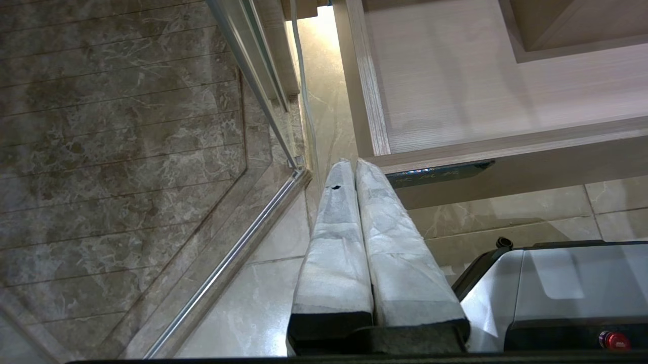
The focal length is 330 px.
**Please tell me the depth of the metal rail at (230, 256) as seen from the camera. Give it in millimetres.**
Roughly 640 mm from the viewpoint.

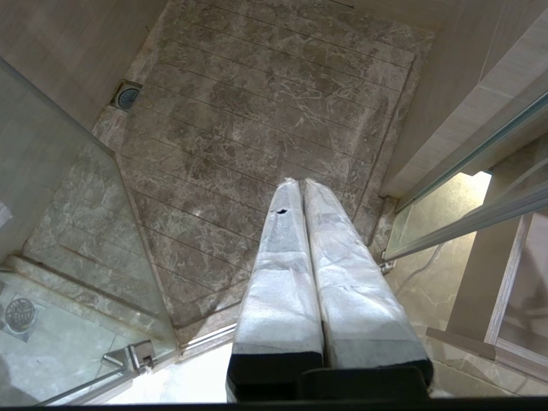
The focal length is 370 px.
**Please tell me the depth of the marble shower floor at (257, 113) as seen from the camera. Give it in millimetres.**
Roughly 1069 mm from the viewpoint.

